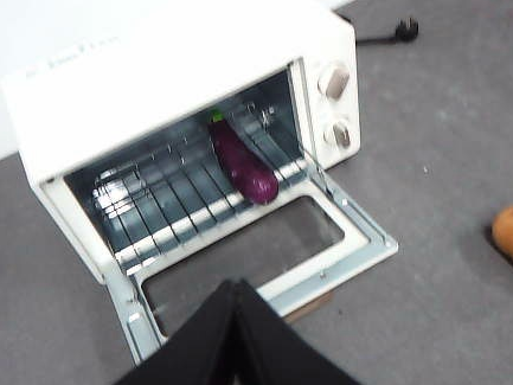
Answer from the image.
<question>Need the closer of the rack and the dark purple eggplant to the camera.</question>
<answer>the dark purple eggplant</answer>
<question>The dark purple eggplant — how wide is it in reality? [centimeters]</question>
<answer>3.7 centimeters</answer>
